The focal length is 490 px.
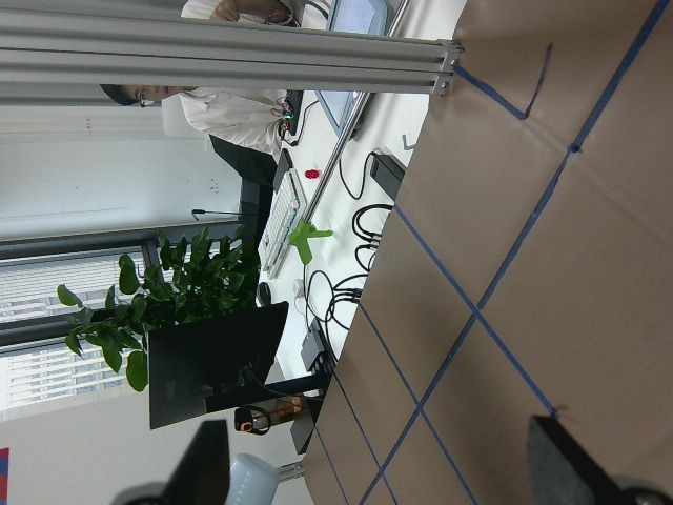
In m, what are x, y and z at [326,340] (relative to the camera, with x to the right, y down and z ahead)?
(-0.042, 0.236, 1.269)

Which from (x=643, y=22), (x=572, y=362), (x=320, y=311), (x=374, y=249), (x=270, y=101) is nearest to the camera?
(x=643, y=22)

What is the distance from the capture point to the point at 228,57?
503 millimetres

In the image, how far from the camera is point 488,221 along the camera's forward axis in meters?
0.615

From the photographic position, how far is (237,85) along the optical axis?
1.728ft

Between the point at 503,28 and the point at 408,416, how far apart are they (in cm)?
62.2

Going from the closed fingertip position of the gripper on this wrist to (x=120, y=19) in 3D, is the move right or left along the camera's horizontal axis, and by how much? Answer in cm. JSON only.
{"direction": "left", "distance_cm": 21.7}

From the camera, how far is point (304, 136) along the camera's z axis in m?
1.271

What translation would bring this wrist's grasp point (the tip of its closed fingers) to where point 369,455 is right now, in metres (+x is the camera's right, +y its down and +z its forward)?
(0.045, 0.365, 0.847)

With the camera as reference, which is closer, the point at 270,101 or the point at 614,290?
the point at 614,290

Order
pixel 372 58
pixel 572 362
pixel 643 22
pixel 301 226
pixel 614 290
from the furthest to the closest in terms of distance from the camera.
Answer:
1. pixel 301 226
2. pixel 372 58
3. pixel 572 362
4. pixel 614 290
5. pixel 643 22

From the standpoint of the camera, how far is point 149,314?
2.889m

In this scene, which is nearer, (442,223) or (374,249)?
(442,223)

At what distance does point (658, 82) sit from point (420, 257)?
15.90 inches

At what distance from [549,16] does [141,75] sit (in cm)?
41.8

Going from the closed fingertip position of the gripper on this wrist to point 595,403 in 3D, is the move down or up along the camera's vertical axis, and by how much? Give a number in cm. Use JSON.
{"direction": "down", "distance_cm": 10.1}

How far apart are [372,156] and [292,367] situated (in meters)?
0.855

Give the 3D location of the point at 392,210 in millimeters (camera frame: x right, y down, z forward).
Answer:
(84, -65, 808)

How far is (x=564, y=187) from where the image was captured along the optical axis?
50.9cm

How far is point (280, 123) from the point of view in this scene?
4.628ft

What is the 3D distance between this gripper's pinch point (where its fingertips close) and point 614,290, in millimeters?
405

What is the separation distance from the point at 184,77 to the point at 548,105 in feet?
1.248

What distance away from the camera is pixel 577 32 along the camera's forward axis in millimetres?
472

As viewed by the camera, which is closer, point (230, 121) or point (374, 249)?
point (374, 249)

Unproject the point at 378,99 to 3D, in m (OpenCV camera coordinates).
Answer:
(0.069, -0.291, 0.943)

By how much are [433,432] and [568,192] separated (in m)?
0.461

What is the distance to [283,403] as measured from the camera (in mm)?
1423
